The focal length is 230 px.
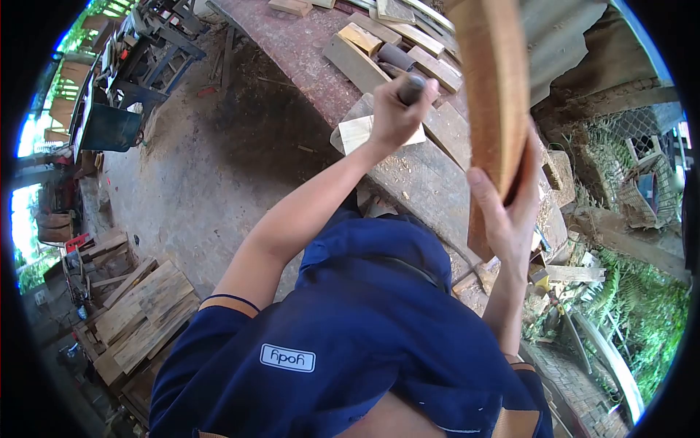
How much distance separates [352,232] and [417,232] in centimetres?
11.4

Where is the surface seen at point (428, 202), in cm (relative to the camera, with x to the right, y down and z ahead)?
(15.7, -4.1, 47.3)

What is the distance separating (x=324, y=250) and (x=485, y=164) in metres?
0.27

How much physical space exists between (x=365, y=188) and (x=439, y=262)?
921 millimetres

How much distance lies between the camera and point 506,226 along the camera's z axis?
0.580ft

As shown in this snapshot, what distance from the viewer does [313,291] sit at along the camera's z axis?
0.676ft

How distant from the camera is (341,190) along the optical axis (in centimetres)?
29.4

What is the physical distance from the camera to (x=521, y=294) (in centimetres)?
21.1

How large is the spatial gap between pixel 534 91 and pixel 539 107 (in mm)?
561

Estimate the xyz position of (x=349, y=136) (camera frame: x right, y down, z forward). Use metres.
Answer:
(-0.016, -0.177, 0.448)

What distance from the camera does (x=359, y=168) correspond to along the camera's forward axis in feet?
0.95

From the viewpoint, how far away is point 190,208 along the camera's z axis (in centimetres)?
129.1

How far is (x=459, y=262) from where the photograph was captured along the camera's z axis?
0.63 meters

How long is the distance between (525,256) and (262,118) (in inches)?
56.66

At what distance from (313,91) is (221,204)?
1.06 metres

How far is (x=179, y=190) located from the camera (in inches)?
50.39

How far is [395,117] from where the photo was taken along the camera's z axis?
25.3 cm

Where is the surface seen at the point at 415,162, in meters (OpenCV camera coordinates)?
(0.126, -0.126, 0.458)
